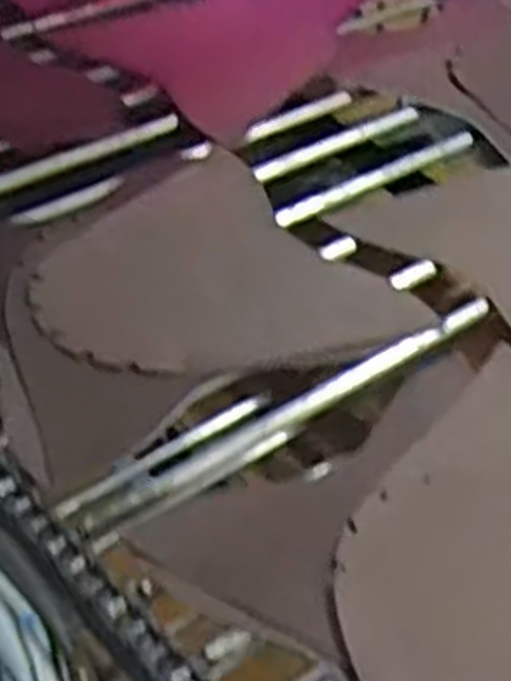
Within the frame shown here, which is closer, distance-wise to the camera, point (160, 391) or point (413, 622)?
point (413, 622)

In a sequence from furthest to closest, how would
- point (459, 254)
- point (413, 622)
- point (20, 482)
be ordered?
point (459, 254) → point (20, 482) → point (413, 622)

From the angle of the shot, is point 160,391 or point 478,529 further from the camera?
point 160,391

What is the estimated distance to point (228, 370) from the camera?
2.435 feet

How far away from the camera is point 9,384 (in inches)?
27.97

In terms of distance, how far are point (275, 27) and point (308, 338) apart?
46.0cm

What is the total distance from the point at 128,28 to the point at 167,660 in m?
0.743

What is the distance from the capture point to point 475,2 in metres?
1.181

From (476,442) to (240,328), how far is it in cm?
19.0

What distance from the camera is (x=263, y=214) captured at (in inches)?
33.87

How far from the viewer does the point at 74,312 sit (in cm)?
76.3

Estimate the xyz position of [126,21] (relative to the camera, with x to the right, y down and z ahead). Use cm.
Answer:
(-12.5, -31.2, 113.1)

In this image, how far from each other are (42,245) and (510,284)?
0.348 m

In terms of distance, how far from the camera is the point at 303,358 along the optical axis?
0.755 metres

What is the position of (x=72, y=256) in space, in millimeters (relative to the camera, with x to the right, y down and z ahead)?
(-131, -59, 809)

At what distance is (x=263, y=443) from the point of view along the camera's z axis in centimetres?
67.9

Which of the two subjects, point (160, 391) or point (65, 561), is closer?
point (65, 561)

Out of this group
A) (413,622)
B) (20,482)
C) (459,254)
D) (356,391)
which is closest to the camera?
(413,622)

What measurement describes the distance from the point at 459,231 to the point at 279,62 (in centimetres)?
31.2

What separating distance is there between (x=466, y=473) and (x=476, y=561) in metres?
0.068

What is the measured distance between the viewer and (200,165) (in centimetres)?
90.3

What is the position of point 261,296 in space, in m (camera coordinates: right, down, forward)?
(0.005, -0.030, 0.792)

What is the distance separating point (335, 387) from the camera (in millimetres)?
723
